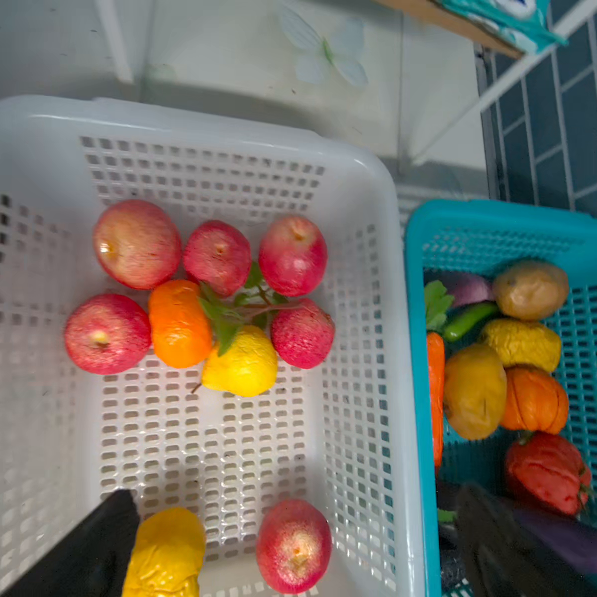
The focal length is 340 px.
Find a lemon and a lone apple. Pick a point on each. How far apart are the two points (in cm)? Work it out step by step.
Lemon: at (242, 361), depth ≈ 25.3 cm
Lone apple: at (293, 545), depth ≈ 24.6 cm
Gap in the image plane ≈ 13.0 cm
Depth gap = 25.3 - 24.6 = 0.7 cm
Distance = √(gap in the image plane² + depth gap²) = √(13.0² + 0.7²) = 13.0 cm
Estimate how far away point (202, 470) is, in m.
0.285
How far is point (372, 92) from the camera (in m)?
0.389
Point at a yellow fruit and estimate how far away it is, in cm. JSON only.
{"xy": [166, 553], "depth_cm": 21.9}
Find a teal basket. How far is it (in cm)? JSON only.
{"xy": [519, 212], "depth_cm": 28.7}
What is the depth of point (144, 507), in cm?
27.0
